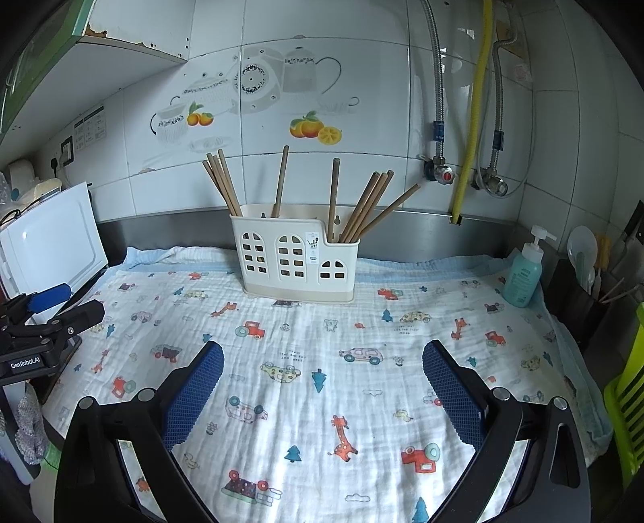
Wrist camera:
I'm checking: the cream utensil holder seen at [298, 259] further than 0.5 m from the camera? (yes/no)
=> No
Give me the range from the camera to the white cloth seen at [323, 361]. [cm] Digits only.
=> 29.8
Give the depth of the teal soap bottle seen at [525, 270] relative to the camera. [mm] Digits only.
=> 348
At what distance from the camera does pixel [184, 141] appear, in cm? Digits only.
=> 42.1
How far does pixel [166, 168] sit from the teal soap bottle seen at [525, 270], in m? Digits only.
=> 0.782
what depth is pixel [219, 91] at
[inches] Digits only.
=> 14.5
